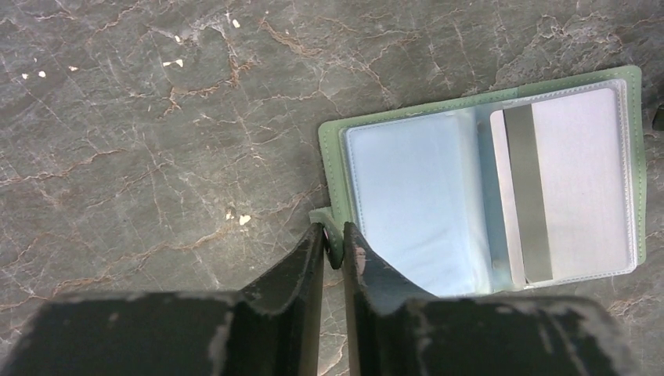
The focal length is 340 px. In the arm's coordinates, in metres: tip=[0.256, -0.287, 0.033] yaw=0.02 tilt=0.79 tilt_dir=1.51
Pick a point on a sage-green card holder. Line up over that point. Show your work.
Sage-green card holder: at (487, 183)
Where the gripper would land: (330, 221)
Offset right in the picture ≈ 0.076 m
Offset up in the picture ≈ 0.019 m
Picture right, in the arm's axes = (cos(yaw), sin(yaw)) = (cos(0.02), sin(0.02)) = (1.000, 0.020)
Picture up, in the arm's axes = (-sin(yaw), cos(yaw)) = (-0.020, 1.000)
Move = offset right × picture right + offset up × picture up = 0.076 × (1.000, 0.020) + 0.019 × (-0.020, 1.000) = (0.076, 0.021) m
Target = tip + move = (0.256, -0.287) + (0.076, 0.021) = (0.332, -0.266) m
Distance to move = √(0.076² + 0.021²) = 0.079 m
Already lined up (within 0.02 m)? 0.079 ≥ 0.02, so no
